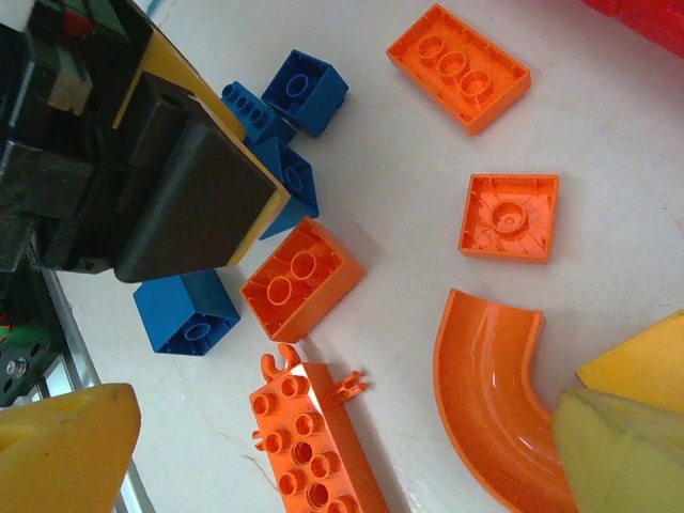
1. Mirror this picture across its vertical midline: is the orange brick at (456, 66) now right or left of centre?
left
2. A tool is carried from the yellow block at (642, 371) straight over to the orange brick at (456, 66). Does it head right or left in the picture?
left
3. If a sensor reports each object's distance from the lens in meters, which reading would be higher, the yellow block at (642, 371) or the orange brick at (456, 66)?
the orange brick
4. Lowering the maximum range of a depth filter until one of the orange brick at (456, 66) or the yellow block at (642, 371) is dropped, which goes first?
the orange brick
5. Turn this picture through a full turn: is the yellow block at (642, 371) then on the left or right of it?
right
